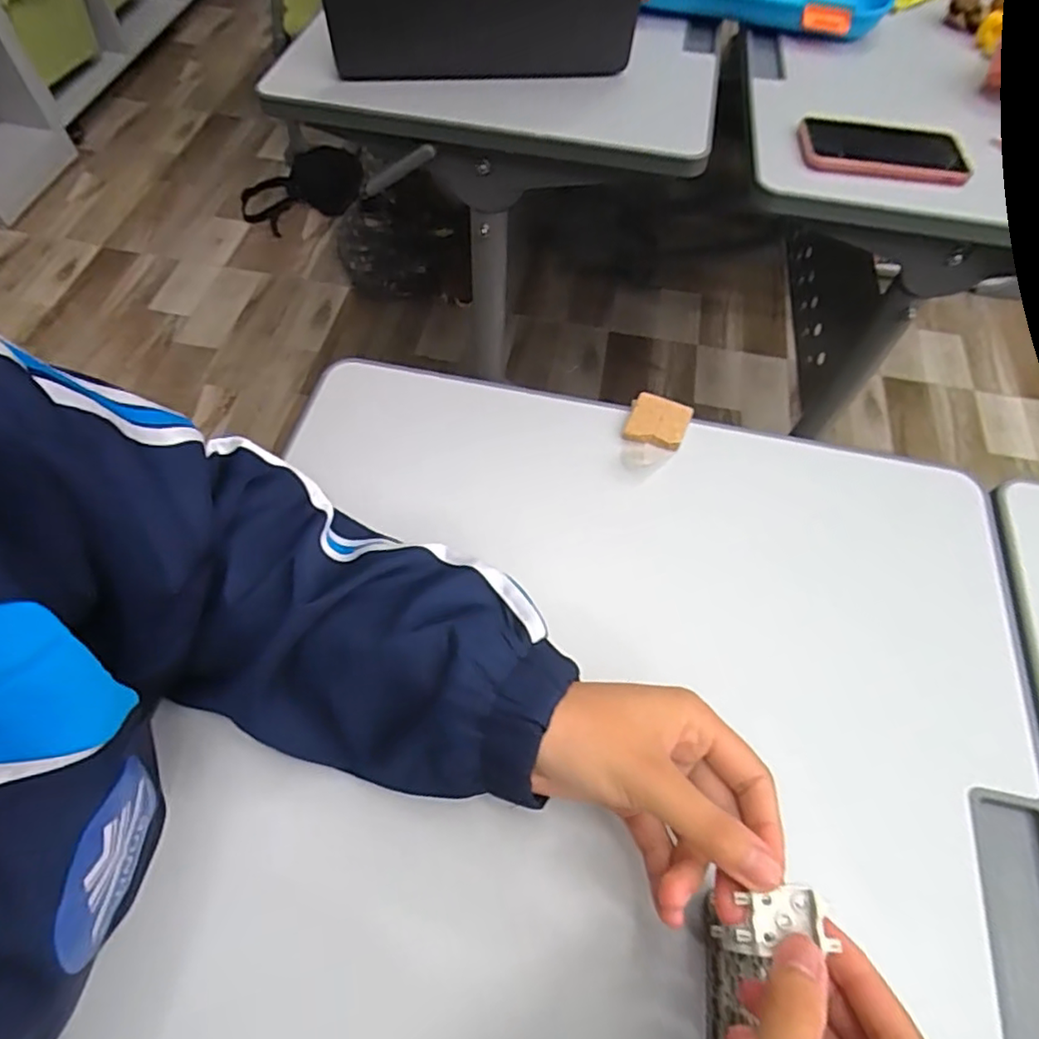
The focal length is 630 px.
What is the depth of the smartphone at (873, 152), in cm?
64.5
